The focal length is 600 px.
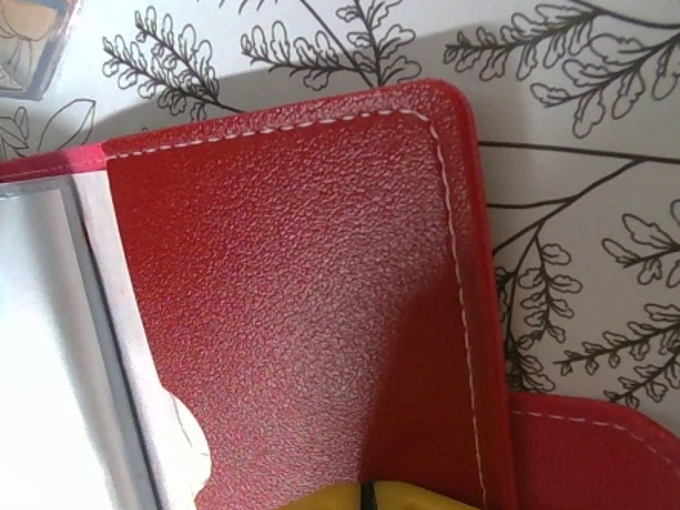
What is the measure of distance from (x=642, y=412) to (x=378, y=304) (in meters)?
0.036

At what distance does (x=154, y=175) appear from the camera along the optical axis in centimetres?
9.4

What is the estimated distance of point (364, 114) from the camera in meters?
0.075

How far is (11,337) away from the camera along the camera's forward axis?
0.367 ft

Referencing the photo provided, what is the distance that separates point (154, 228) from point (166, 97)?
21mm

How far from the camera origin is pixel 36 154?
0.119 meters

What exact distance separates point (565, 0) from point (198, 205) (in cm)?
5.6

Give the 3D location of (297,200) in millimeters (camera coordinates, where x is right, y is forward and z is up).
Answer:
(-6, 83, 7)

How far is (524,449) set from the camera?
7.9 cm

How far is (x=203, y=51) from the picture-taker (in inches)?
3.63

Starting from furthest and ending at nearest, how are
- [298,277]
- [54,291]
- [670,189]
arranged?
[54,291], [298,277], [670,189]

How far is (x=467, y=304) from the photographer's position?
0.247 ft

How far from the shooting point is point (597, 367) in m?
0.073

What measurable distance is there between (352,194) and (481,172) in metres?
0.017

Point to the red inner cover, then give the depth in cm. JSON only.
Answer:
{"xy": [297, 297], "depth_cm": 8.7}

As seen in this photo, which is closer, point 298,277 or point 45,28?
point 298,277

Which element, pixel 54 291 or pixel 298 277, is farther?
pixel 54 291

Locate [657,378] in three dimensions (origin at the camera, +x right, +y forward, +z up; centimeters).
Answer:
(3.8, 6.9, -1.5)
